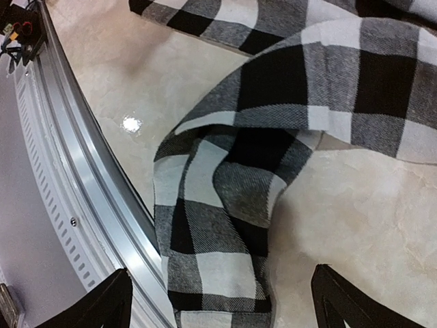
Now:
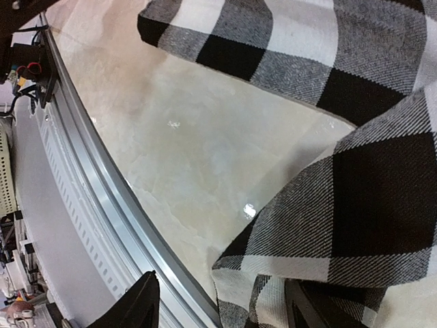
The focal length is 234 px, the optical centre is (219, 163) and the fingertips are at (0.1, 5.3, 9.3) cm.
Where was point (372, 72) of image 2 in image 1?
[277, 30]
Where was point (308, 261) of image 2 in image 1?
[221, 113]
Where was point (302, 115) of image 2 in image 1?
[230, 57]
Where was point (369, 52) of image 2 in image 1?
[275, 18]
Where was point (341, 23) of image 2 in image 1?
[260, 1]
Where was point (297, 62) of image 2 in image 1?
[231, 25]
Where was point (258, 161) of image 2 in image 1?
[197, 86]
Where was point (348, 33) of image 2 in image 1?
[264, 7]
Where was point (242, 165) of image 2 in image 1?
[186, 89]
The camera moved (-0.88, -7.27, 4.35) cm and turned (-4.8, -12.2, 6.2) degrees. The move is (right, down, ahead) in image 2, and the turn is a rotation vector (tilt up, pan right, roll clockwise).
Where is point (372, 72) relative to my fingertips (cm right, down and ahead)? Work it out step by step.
Same point in image 1: (277, 30)
Lens distortion: too large to triangulate
Depth by eye ≈ 8.4 cm
Right of the camera ≈ 6.9 cm
Down from the camera ≈ -4.1 cm
From the fingertips = (right, down, depth) − fingertips = (6.9, -4.1, 8.4) − (0.1, 5.3, 9.3) = (6.8, -9.4, -0.9) cm
Is that point where the fingertips would close? no
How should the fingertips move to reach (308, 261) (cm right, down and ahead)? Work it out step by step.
Same point in image 1: (221, 113)
Lens distortion: significant, but it mostly cancels in the depth
With the camera's turn undone = (221, 113) rotated by (4.8, 12.2, -6.2) degrees = (265, 88)
Shift in y = 88 − 261 = -173 px
Pixels from centre = 88 − 163 = -75 px
Depth = (focal length × move down − pixels from centre × move ahead) ÷ shift = (234 × (-7.27) − (-75) × 4.35) ÷ (-173) = (-1701.18 − (-326.25)) ÷ (-173) = -1374.93 ÷ (-173) = 7.9 cm
Right of the camera ≈ 3.4 cm
Down from the camera ≈ 3.7 cm
From the fingertips = (right, down, depth) − fingertips = (3.4, 3.7, 7.9) − (0.1, 5.3, 9.3) = (3.3, -1.6, -1.4) cm
Is that point where the fingertips would close? no
